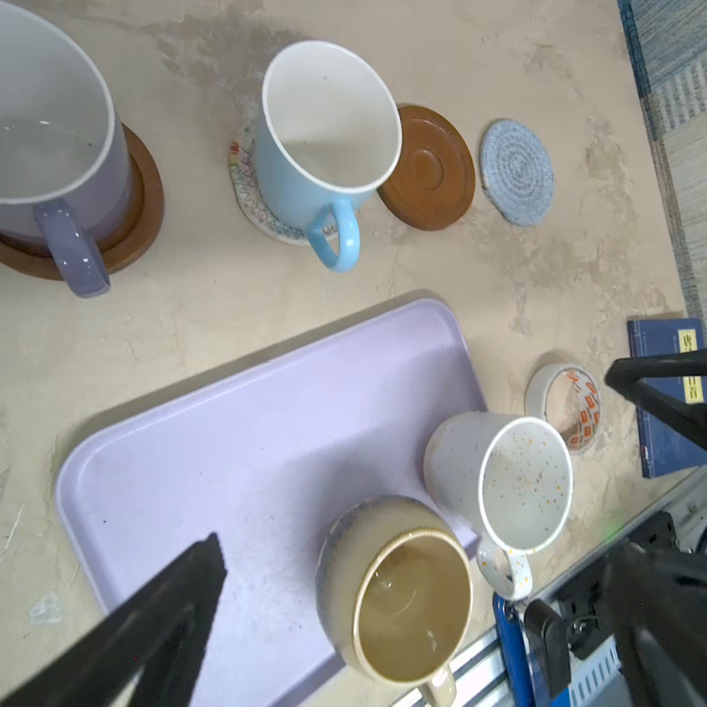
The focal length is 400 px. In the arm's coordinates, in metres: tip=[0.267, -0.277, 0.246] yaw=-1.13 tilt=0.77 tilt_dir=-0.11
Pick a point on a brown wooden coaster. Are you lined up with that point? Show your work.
Brown wooden coaster: pixel (429, 188)
Going straight down, the gripper lands at: (269, 463)
Error right in the picture ≈ 0.132 m
Error up in the picture ≈ 0.232 m
Picture right, in the arm's axes = (cos(yaw), sin(yaw)) = (cos(-1.13), sin(-1.13)) = (0.427, -0.904)
Picture up, in the arm's axes = (-sin(yaw), cos(yaw)) = (0.904, 0.427)
Move = error right × picture right + error up × picture up = 0.132 × (0.427, -0.904) + 0.232 × (0.904, 0.427) = (0.266, -0.020) m
Target = tip + move = (0.267, -0.277) + (0.266, -0.020) = (0.533, -0.297) m
Distance to move = √(0.266² + (-0.020)²) = 0.267 m
Lined up (within 0.02 m)? 0.267 ≥ 0.02, so no
